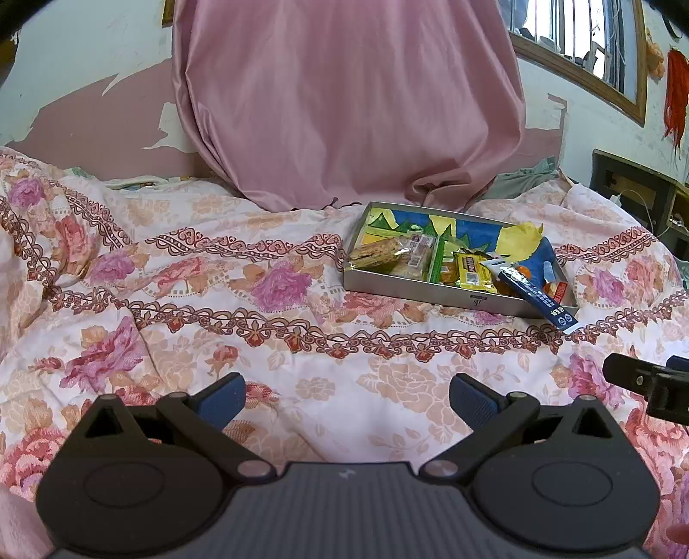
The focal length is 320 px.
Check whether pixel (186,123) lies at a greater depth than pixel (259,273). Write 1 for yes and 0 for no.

1

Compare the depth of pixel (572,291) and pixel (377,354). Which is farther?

Pixel (572,291).

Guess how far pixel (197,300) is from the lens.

36.5 cm.

